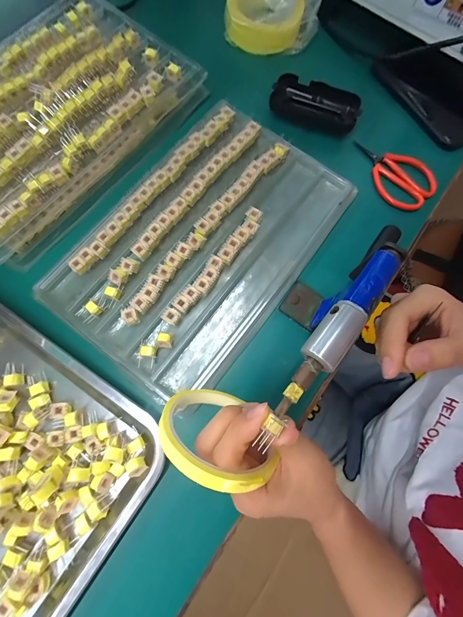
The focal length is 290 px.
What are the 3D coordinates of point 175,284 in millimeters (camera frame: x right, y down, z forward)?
(-61, -26, 310)

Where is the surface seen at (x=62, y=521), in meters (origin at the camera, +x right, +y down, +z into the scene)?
(-0.154, 0.194, 0.261)

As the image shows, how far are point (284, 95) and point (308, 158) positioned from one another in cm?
10.1

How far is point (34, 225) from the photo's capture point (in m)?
0.31

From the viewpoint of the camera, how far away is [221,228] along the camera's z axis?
32.7 cm

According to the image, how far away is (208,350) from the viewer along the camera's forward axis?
0.30 m

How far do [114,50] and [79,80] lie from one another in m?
0.06

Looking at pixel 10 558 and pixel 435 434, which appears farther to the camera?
pixel 435 434

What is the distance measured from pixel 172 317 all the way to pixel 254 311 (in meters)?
0.09

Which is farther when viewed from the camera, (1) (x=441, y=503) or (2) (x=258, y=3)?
(2) (x=258, y=3)

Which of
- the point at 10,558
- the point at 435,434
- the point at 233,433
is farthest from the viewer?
the point at 435,434

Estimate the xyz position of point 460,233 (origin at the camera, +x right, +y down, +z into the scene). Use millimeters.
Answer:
(527, -173, 658)

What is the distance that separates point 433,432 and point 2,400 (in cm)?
43.6

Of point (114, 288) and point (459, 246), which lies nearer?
point (114, 288)

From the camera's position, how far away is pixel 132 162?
0.35 m

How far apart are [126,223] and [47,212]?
3.61 inches

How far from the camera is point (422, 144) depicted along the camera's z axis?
1.309 ft

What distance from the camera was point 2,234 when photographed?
0.933 ft

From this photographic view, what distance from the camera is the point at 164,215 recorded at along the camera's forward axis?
1.024 feet

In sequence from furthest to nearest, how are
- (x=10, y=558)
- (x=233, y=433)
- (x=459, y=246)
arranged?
(x=459, y=246), (x=10, y=558), (x=233, y=433)

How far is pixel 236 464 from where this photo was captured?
0.18 metres

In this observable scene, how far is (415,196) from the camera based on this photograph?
1.151ft

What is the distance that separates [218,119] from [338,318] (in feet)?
0.97
